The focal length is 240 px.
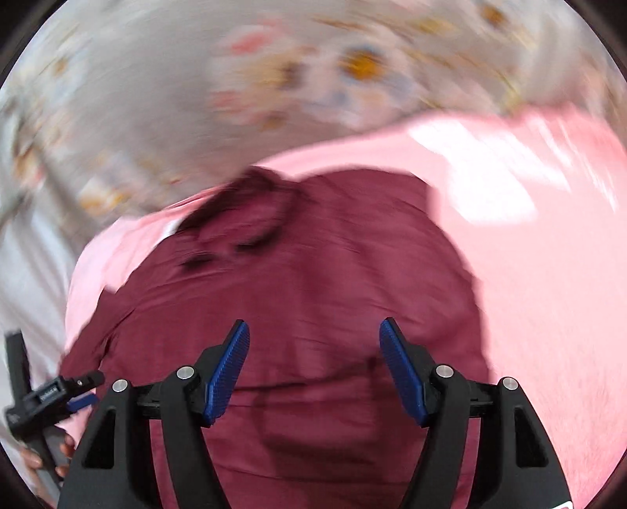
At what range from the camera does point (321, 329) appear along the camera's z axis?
0.181 metres

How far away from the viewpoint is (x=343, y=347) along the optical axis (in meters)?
0.165

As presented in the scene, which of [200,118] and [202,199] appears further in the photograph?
[202,199]

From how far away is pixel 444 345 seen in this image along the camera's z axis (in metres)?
0.131

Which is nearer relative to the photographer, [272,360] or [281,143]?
[272,360]

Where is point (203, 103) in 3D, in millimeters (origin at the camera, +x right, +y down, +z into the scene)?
(-196, -278, 325)

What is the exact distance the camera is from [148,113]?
313 mm

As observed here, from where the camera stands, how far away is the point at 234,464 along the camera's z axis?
0.117m

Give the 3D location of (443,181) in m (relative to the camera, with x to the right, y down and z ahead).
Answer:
(0.160, -0.101, 0.261)

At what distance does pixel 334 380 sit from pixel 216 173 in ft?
1.568

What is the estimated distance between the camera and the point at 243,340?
0.337ft

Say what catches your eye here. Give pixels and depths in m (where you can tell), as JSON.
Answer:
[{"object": "collar", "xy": [250, 212], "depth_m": 0.348}, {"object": "pink blanket", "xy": [548, 274]}]

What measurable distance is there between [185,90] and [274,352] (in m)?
0.430

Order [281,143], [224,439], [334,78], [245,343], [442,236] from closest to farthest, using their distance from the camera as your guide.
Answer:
[245,343] < [224,439] < [442,236] < [334,78] < [281,143]

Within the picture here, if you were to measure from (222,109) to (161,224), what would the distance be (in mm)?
321

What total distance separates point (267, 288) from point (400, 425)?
0.172 meters

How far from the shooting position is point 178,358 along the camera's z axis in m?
0.212

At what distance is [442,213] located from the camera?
22.9cm
